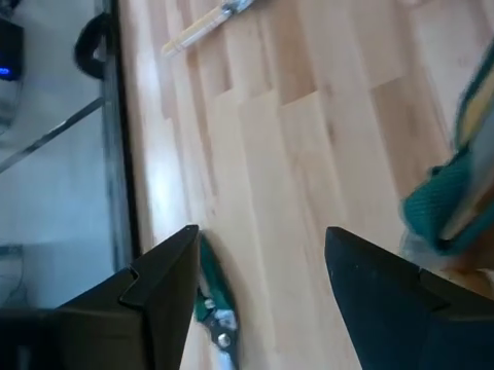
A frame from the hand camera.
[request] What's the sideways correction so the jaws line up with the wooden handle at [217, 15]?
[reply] Left: 3.5 cm
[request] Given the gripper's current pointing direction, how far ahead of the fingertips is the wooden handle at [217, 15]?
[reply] 34.7 cm
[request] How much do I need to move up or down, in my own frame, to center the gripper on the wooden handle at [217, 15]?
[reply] Up: 11.3 cm
